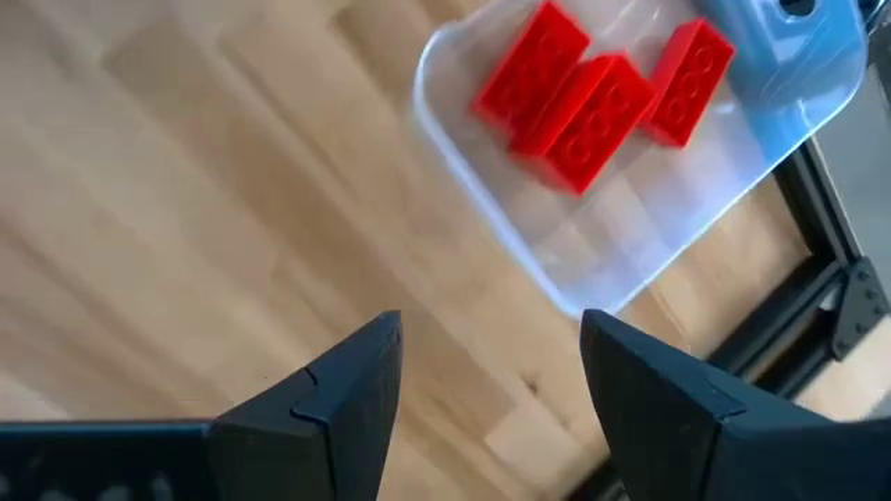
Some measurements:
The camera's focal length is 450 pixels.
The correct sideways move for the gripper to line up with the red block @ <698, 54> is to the right.
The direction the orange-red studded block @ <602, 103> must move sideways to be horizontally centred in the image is left.
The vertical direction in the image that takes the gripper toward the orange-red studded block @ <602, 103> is up.
